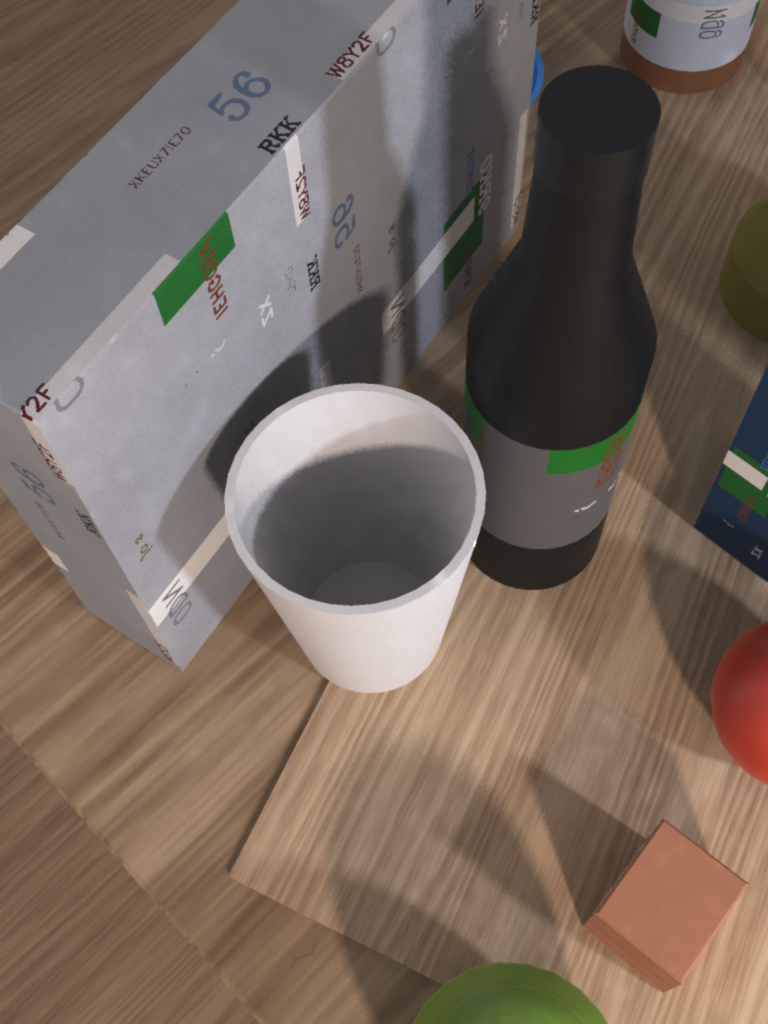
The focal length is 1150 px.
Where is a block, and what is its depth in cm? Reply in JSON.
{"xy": [666, 907], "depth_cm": 38.2}
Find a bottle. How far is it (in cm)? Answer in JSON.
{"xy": [564, 335], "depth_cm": 33.3}
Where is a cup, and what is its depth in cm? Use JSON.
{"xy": [358, 527], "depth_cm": 45.7}
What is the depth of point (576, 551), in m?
0.451
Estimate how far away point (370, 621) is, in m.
0.358
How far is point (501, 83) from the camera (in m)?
0.456
